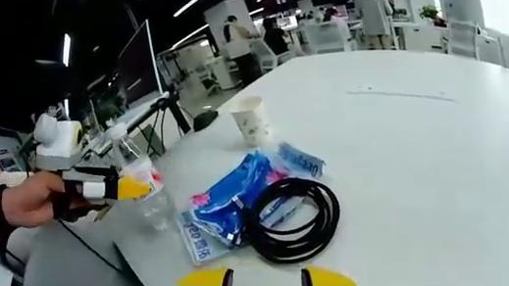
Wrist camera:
1. Is the 2 cm opening of the gripper too small for the white paper cup?
(A) Yes (B) No
A
2. In this wrist-camera shot, is the white paper cup to the right or the left of the bottle?
(A) left (B) right
B
3. can you tell me if the bottle is down or up from the white paper cup in the picture?
(A) up (B) down
B
